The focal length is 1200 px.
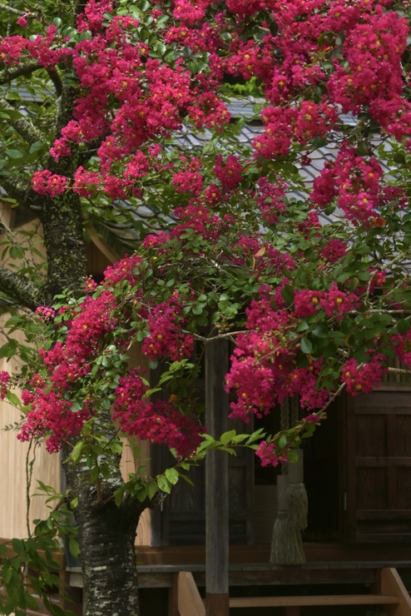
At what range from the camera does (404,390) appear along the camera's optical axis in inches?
512

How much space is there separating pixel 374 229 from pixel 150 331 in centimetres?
133

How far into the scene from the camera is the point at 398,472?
12758 mm

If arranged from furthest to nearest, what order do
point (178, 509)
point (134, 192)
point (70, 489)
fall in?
point (178, 509) > point (70, 489) > point (134, 192)

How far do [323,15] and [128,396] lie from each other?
7.24 ft

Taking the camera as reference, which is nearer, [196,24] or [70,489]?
[196,24]

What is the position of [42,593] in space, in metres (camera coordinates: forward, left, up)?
(7.92, 1.08, -1.89)

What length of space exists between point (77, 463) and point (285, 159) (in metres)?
3.07

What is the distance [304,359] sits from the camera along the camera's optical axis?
17.5 feet

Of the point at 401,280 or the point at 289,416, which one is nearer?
the point at 401,280

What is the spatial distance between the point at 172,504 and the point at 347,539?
2185mm

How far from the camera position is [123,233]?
9483 millimetres

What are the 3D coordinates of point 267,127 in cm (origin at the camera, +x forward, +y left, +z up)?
(510, -26, 77)

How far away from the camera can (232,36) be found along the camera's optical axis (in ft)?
18.2

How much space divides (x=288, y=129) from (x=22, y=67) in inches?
167

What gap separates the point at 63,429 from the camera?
252 inches

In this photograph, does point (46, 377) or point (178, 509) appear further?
point (178, 509)

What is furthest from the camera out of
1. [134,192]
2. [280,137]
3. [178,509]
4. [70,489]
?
[178,509]

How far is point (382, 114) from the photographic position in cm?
474

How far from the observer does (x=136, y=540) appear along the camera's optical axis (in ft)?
36.2

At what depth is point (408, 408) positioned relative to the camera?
12.9m

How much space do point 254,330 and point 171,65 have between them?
1345 mm

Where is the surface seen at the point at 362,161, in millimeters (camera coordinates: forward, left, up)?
(4879, -639, 598)
